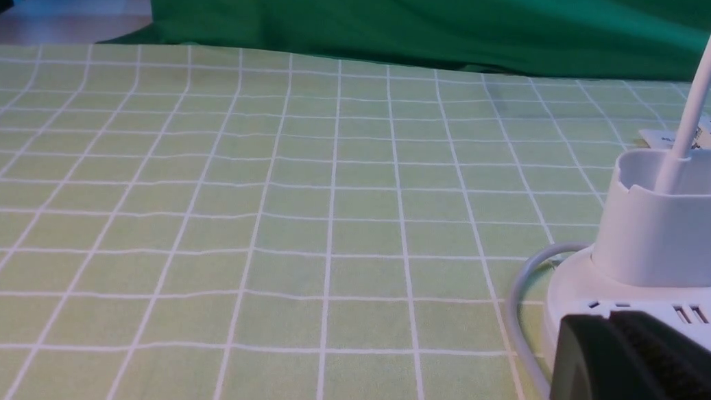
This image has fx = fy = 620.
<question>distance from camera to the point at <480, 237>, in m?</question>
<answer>About 0.398 m</answer>
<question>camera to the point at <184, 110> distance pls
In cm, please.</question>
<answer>About 54.5 cm</answer>
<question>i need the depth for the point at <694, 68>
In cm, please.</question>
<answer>About 61.0 cm</answer>
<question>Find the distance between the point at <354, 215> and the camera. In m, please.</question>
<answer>About 0.416 m</answer>
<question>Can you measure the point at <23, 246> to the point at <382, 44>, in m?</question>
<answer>About 0.385 m</answer>
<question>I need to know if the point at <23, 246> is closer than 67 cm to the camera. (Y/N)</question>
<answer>Y</answer>
